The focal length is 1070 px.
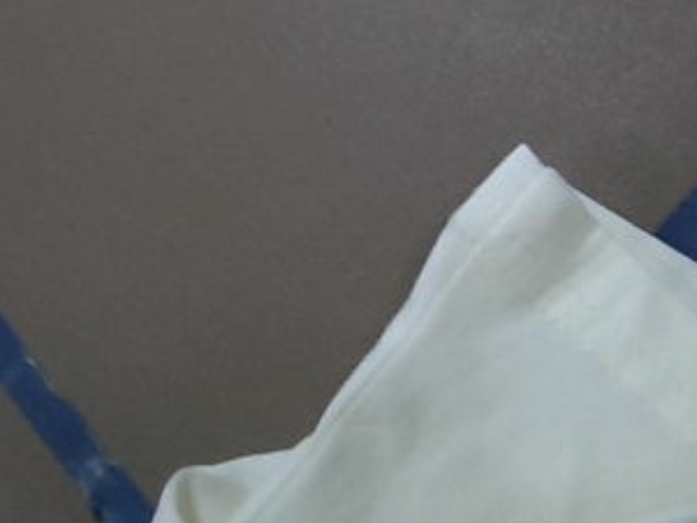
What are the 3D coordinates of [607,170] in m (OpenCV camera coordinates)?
(0.051, -0.018, 0.208)

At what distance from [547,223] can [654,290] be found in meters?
0.024

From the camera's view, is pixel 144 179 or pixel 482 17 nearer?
pixel 482 17

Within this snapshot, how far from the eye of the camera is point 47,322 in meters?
0.251

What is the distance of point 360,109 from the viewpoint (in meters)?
0.233

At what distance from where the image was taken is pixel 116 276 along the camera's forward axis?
24.6 cm

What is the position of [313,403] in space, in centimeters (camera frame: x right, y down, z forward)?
(-0.7, 2.8, 21.8)

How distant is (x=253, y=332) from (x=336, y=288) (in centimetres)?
2.0

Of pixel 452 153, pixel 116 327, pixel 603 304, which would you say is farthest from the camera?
pixel 116 327

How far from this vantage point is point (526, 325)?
0.663ft

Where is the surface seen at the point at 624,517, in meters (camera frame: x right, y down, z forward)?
(0.047, 0.043, 0.185)

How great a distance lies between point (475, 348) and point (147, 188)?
9.0 centimetres

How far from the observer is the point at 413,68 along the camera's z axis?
230mm

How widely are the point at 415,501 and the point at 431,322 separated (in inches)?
1.31

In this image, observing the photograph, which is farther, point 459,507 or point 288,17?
point 288,17

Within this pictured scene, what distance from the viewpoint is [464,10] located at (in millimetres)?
229

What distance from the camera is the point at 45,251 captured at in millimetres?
256

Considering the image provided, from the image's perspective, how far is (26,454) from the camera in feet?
0.799

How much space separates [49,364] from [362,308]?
77mm

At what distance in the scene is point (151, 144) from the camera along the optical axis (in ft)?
0.827

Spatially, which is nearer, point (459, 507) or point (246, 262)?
point (459, 507)

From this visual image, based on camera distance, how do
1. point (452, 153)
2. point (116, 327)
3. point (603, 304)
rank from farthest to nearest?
1. point (116, 327)
2. point (452, 153)
3. point (603, 304)
